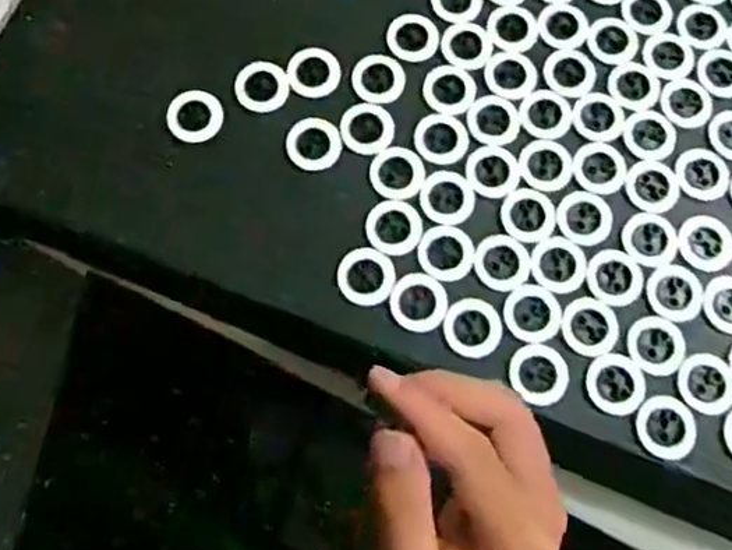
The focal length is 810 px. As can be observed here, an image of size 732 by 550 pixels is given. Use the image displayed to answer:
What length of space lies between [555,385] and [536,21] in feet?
0.650

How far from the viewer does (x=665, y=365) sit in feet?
1.394

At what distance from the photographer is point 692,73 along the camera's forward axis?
1.478 feet

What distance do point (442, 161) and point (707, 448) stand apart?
190 mm

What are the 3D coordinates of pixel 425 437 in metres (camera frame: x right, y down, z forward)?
(0.023, 0.060, 0.329)

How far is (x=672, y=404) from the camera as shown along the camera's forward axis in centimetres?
42.1

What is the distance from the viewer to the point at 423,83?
1.436 feet

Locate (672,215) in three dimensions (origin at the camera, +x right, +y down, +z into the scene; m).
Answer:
(0.163, -0.034, 0.437)

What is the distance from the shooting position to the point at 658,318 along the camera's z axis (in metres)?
0.427

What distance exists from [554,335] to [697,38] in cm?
19.2

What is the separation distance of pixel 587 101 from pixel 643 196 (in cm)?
5.9

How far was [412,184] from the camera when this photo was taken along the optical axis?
427mm

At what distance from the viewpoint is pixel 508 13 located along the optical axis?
447 mm

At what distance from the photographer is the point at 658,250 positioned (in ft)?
1.415

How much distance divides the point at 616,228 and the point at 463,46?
128 mm

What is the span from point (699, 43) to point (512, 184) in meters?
0.142

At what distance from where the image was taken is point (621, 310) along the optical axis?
0.426m

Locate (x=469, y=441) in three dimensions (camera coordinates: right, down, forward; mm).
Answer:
(40, 62, 332)
